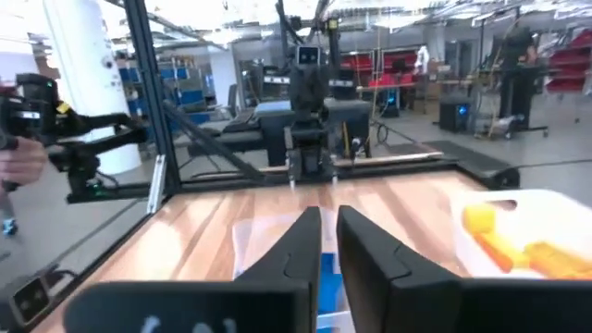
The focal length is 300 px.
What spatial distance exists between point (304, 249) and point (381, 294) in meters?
0.020

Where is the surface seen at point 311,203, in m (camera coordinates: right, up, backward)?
(0.024, -0.075, -0.638)

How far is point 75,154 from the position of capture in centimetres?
71.7

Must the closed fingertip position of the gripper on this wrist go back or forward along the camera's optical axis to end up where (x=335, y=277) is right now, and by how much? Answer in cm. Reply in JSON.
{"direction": "forward", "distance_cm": 25.7}

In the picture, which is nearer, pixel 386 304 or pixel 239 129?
pixel 386 304

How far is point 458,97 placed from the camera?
15.642 ft

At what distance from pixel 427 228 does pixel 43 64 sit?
524.0cm

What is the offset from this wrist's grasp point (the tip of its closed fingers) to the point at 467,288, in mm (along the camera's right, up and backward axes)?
(10, 3, 72)

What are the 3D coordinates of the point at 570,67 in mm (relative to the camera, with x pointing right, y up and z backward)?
(4089, 1512, -4487)

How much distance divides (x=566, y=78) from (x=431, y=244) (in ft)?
19.069

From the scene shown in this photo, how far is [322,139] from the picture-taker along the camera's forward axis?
0.732m

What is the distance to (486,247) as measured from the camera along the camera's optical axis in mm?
370

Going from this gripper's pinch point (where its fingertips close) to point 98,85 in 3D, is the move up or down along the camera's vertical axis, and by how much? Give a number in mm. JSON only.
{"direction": "up", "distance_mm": 1064}

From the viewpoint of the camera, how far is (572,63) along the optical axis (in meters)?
4.468

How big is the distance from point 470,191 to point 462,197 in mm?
242

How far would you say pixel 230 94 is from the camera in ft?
16.129

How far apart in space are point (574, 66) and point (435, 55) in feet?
6.589

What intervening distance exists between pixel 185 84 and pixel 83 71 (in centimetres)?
144.6

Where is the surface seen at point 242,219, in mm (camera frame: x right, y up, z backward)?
(-113, -102, -591)

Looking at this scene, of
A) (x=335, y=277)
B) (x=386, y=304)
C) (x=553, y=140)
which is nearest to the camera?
(x=386, y=304)

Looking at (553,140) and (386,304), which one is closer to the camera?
(386,304)

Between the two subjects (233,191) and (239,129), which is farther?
(239,129)

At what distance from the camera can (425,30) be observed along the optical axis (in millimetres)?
4738

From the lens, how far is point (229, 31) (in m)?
4.667

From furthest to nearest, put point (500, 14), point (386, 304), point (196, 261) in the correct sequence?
point (500, 14) > point (196, 261) > point (386, 304)

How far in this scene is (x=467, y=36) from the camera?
460.4 centimetres

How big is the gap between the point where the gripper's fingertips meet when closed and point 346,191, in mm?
583
